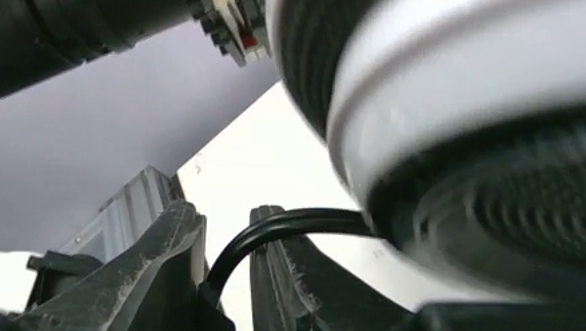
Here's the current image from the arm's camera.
1. Let me know the depth of the surface at x=3, y=211.
~684 mm
2. Along the viewing direction, how far away is the surface at x=290, y=294?
~87 mm
3. What's the depth of the surface at x=31, y=83 in this frame?
~224 mm
4. Please report the distance between the lens and the surface at x=178, y=258.
~105 mm
5. Of the two, the surface at x=295, y=238 and the surface at x=230, y=159, which one is farther back?
The surface at x=230, y=159
6. Need depth of the surface at x=326, y=295 from the camera.
~85 mm
